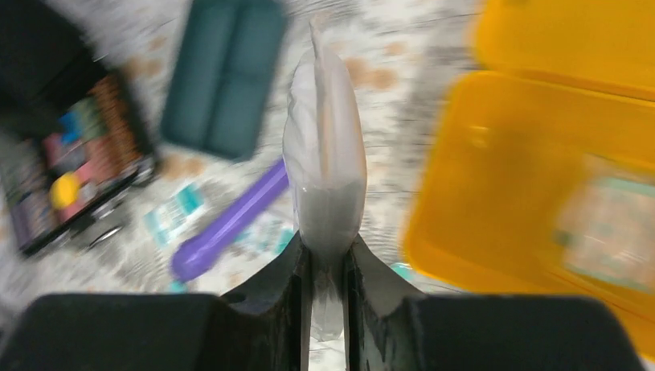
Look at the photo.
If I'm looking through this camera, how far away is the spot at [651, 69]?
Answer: approx. 240 millimeters
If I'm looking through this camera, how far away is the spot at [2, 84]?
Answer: approx. 301 millimeters
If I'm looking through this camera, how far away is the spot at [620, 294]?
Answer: approx. 292 millimeters
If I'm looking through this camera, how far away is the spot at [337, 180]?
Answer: approx. 111 millimeters
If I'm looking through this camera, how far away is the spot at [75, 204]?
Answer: approx. 530 millimeters
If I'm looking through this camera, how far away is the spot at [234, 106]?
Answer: approx. 472 millimeters
